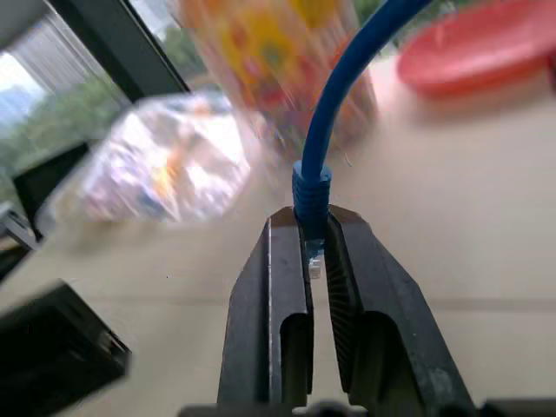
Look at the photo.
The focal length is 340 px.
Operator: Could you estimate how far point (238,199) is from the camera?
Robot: ~389 millimeters
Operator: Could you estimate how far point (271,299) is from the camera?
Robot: ~63 millimeters
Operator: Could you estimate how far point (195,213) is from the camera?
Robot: ~406 millimeters
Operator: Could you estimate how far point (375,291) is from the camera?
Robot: ~63 millimeters
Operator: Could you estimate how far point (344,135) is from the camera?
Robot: ~361 millimeters
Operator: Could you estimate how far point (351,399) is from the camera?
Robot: ~70 millimeters
